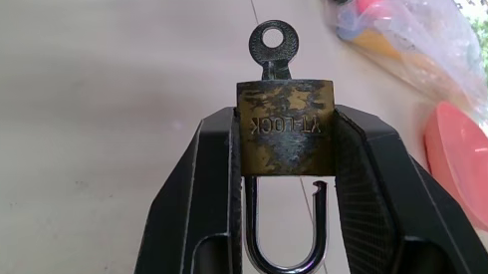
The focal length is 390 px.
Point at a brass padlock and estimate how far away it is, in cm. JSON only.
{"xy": [285, 112], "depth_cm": 9.4}
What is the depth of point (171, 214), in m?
0.064
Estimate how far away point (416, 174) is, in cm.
6.5
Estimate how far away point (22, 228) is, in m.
0.165
